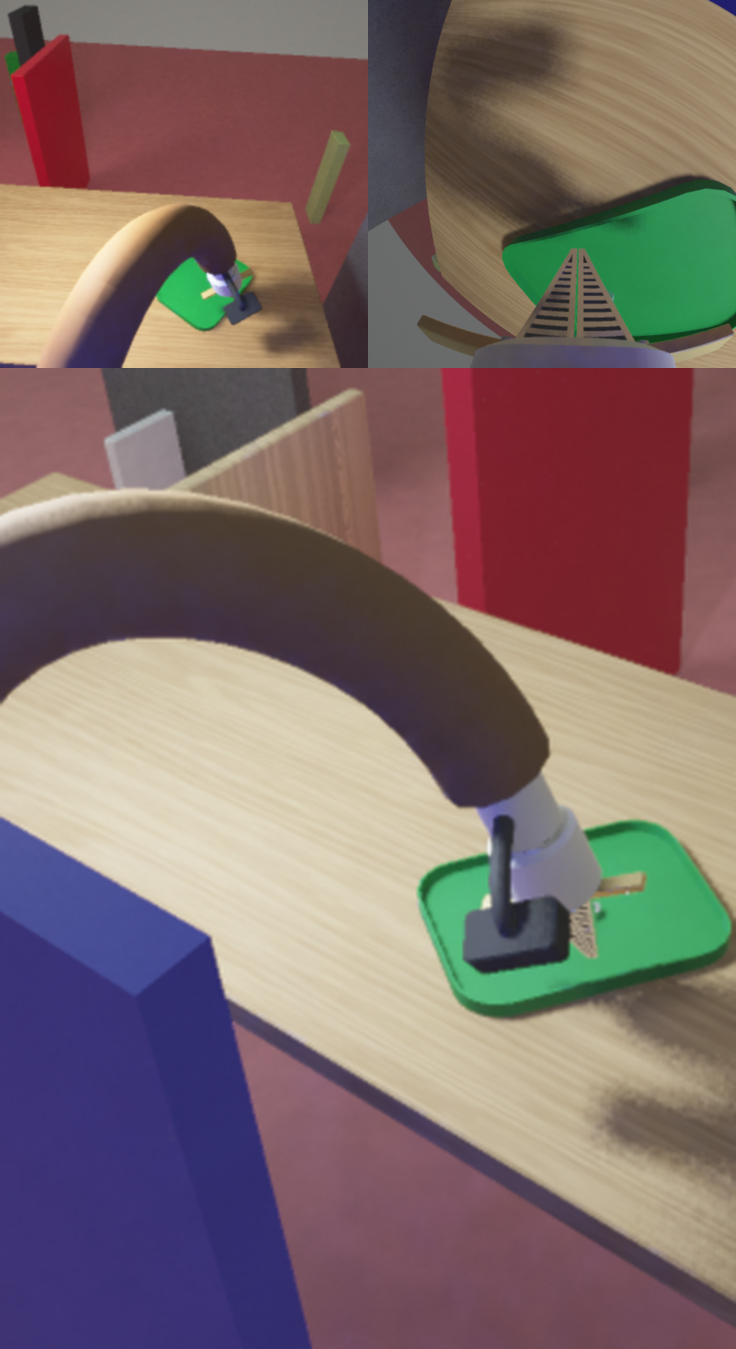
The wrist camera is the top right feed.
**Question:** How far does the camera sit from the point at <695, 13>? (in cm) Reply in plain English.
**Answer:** That's 5.7 cm.

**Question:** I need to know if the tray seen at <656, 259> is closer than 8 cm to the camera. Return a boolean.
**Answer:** False

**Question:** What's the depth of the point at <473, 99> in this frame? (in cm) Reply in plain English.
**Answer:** About 14.5 cm from the camera.

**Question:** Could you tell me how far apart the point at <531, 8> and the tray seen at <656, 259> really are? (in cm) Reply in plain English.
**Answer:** Approximately 18.9 cm.

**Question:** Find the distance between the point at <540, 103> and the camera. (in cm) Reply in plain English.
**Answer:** I'd estimate 12.0 cm.

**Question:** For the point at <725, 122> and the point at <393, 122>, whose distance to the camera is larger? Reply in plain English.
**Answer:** The point at <393, 122> is further.

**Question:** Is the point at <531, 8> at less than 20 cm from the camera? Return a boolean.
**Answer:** True

